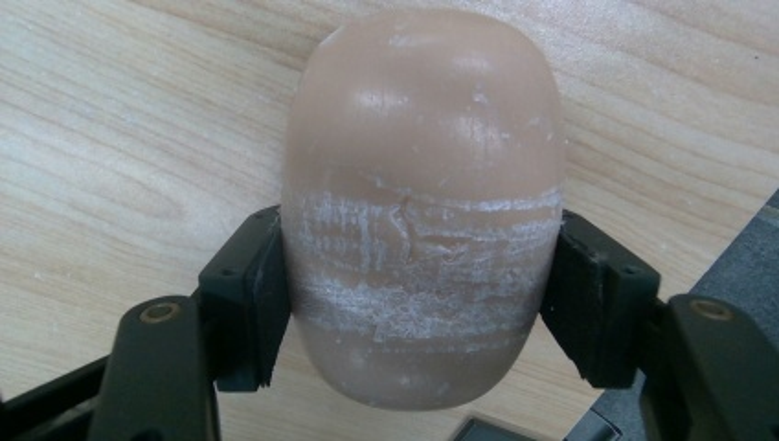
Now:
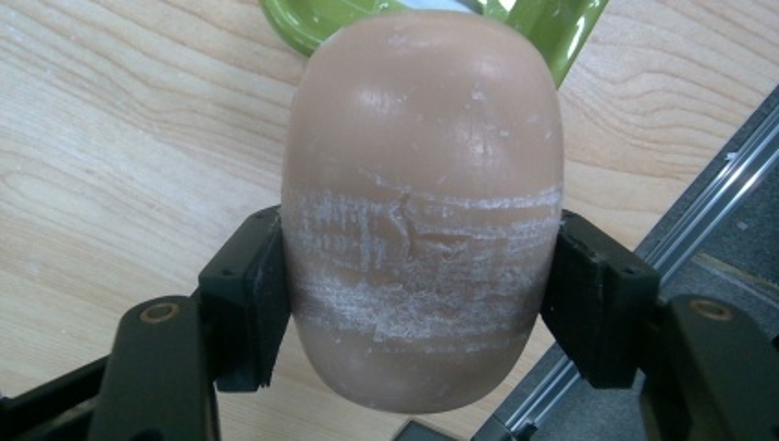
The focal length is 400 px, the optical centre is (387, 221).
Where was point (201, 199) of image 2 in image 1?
[75, 56]
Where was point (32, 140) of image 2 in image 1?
out of view
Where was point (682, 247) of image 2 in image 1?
hidden
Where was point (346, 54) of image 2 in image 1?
moved
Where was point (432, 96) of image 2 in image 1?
moved
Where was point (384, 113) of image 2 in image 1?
moved
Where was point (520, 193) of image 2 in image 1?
moved
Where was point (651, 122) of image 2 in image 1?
out of view
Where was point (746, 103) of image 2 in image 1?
out of view
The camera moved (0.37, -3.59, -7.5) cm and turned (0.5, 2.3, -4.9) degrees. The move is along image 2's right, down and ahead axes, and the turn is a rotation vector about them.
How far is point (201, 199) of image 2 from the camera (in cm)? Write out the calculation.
In image 1: (75, 56)
Lens distortion: small
Corrected for the turn = (75, 56) rotated by (-0.5, -2.3, 4.9) degrees = (65, 27)
Disparity in y = 27 − 199 = -172 px
Pixels from centre = 27 − 221 = -194 px
Depth = (focal length × move down − pixels from centre × move ahead) / disparity = (400 × (-3.59) − (-194) × (-7.5)) / (-172) = (-1436 − 1455) / (-172) = -2891 / (-172) = 16.8 cm
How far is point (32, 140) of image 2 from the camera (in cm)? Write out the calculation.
In image 1: out of view, so can't triangulate
Estimated depth ≈ 15.7 cm
